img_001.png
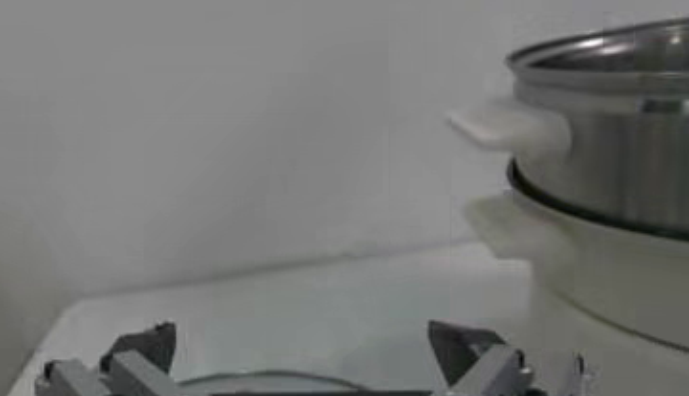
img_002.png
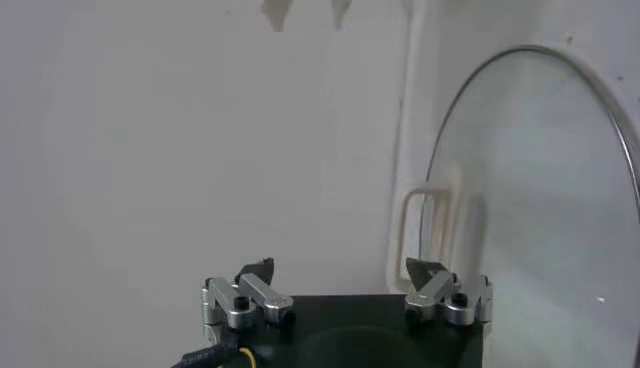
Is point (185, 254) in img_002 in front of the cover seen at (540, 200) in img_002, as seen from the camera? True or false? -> false
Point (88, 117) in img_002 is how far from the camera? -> Roughly 590 mm from the viewpoint.
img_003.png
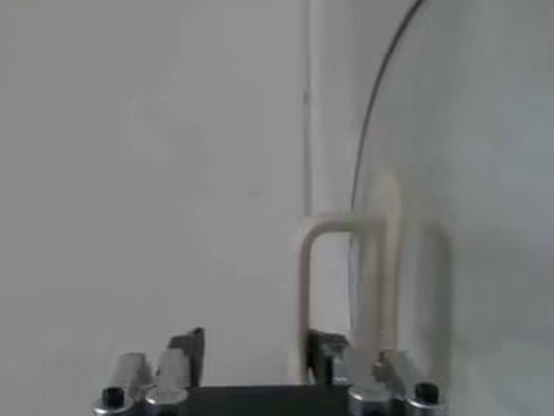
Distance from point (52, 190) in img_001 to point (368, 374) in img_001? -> That's roughly 376 mm.
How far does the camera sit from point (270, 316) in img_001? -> It's 582 mm away.
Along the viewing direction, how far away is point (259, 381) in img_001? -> It's about 475 mm away.
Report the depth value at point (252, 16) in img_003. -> Approximately 540 mm.
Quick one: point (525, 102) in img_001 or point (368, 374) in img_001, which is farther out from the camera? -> Point (368, 374) in img_001 is farther.
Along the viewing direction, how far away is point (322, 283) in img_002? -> Somewhere near 635 mm.
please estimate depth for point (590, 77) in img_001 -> Close to 299 mm.
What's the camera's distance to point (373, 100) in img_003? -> Approximately 331 mm.
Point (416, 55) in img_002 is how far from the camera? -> Roughly 519 mm from the viewpoint.
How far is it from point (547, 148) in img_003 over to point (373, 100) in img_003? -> Straight line: 175 mm.
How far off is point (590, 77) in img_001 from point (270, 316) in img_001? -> 374 mm or so.
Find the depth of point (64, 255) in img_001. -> I'd say 643 mm.
